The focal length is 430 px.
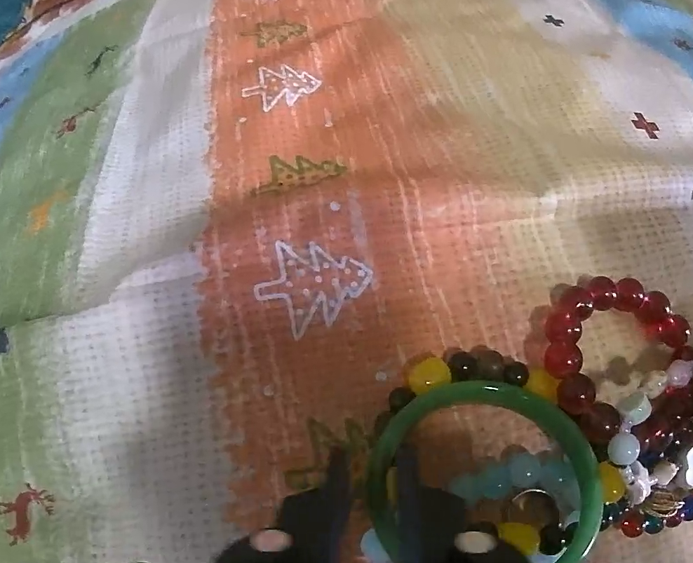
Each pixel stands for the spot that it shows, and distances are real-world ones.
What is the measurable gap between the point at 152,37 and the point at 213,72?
0.337ft

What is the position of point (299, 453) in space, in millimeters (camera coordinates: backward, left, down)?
(-131, 16, 55)

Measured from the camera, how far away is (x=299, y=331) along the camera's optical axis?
0.498 feet

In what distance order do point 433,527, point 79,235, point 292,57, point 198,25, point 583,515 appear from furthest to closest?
point 198,25
point 292,57
point 79,235
point 583,515
point 433,527

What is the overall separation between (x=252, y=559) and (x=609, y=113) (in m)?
0.251

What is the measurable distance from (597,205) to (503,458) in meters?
0.114

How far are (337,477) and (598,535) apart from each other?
0.315 feet

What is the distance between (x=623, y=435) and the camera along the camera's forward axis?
0.104 m

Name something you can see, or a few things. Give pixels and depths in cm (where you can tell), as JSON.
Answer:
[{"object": "striped cloth", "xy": [96, 328], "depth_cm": 14.6}, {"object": "yellow-and-brown bead bracelet", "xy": [429, 374]}, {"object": "green bangle", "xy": [485, 395]}, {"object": "pale blue bead bracelet", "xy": [524, 471]}]

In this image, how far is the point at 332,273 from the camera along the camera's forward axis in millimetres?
159

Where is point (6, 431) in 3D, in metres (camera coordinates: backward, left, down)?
(-0.136, 0.150, 0.056)

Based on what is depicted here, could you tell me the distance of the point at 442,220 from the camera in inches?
6.47

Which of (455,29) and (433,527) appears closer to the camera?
(433,527)

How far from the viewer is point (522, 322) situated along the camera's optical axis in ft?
0.483

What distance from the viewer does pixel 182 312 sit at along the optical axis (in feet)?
0.495

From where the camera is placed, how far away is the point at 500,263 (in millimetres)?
158

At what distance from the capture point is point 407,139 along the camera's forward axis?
0.192m

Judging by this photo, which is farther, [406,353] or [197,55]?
[197,55]
